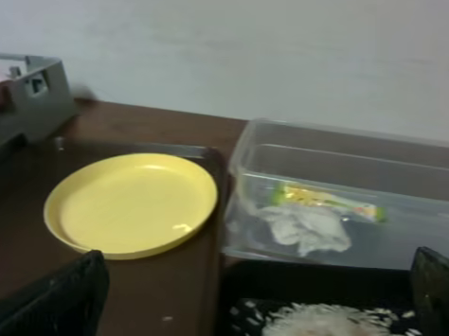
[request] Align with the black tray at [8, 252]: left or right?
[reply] Left, as far as I can tell.
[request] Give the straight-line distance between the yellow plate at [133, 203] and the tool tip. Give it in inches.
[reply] approx 12.1 inches
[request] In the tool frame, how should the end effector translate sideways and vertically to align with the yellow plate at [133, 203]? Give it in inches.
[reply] Move 5.7 inches to the left and 4.9 inches down.
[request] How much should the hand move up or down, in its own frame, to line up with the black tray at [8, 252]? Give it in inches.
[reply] The up/down move of the end effector in its own frame that lines it up with the black tray at [8, 252] is 5.1 inches down.
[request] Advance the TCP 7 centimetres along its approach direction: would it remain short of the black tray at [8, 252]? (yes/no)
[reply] Yes.
